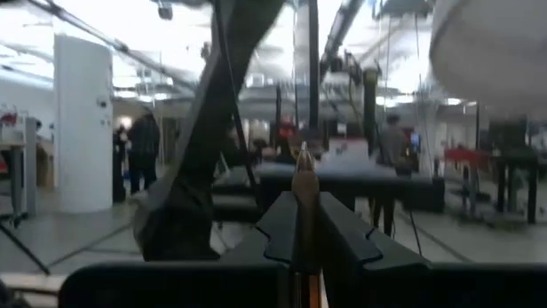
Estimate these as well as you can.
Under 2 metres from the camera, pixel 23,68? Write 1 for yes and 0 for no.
0
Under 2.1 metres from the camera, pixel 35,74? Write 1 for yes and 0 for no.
0
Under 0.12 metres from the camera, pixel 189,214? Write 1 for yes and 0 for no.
0
